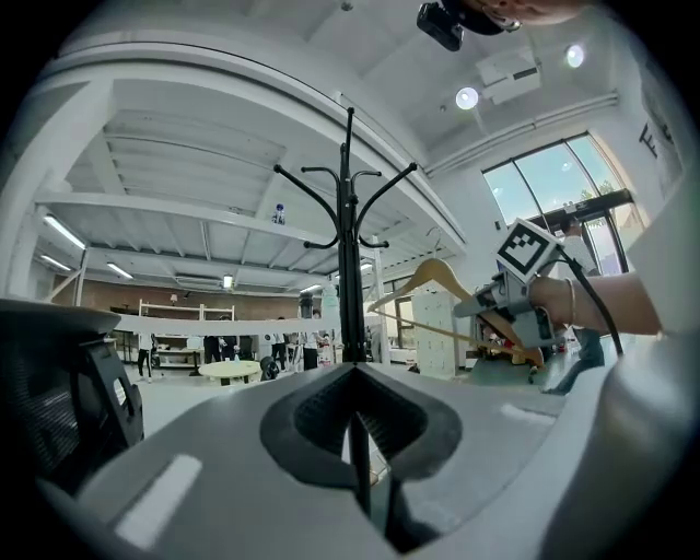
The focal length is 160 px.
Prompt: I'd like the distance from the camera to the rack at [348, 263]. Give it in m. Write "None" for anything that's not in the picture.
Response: about 0.37m

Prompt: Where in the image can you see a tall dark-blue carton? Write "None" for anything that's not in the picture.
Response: None

